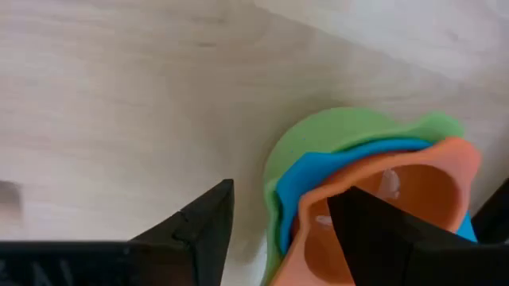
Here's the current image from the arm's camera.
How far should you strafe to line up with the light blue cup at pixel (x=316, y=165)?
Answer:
8 millimeters right
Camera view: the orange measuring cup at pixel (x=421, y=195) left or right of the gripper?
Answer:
right
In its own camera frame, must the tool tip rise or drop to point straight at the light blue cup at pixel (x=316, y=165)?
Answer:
up
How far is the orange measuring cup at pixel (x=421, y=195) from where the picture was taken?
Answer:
103 millimeters
